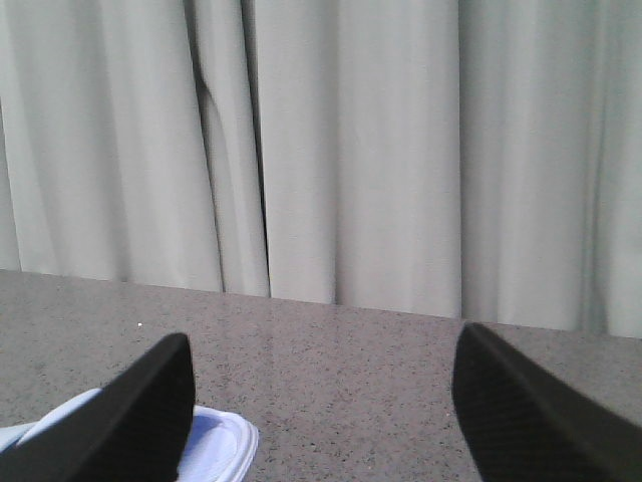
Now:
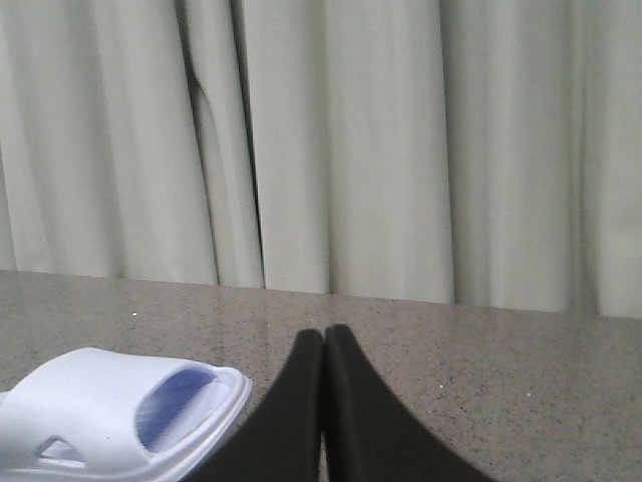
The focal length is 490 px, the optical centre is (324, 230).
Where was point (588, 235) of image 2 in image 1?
[599, 252]
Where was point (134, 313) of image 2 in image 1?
[139, 323]
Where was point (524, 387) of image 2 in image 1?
hidden
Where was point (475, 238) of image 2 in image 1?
[484, 252]
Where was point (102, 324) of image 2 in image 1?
[107, 336]
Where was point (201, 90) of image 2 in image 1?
[206, 95]
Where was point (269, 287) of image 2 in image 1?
[274, 296]
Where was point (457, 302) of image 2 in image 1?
[464, 317]
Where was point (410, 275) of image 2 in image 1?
[417, 288]
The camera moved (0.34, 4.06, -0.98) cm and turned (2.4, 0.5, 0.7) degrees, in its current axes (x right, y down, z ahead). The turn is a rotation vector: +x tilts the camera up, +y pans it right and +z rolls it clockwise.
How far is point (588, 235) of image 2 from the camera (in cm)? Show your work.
In image 1: (599, 252)
Lens distortion: small
Without the rotation = (599, 252) rotated by (-2.4, -0.5, -0.7) degrees = (594, 269)
Shift in y = 269 - 235 = 34 px
Pixels from centre = 269 - 230 = 39 px
Depth = (focal length * move down - pixels from centre * move ahead) / shift = (490 * 4.06 - 39 * (-0.98)) / 34 = (1989.4 - (-38.22)) / 34 = 2027.62 / 34 = 59.6 cm
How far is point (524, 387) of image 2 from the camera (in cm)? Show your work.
In image 1: hidden, so can't triangulate
Depth ~ 44.0 cm
